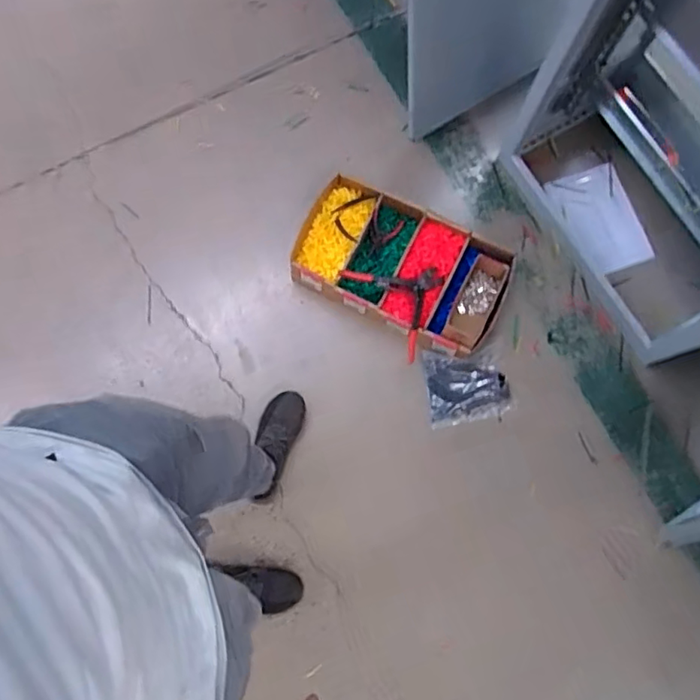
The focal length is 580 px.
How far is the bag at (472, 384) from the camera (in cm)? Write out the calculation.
Endpoints: (426, 391), (511, 391)
Physical size ≈ 21.1 cm
Apparent size = 511 − 426 = 85 px
Depth = focal length × physical size ÷ apparent size = 580 × 21.1 ÷ 85 = 144.0 cm
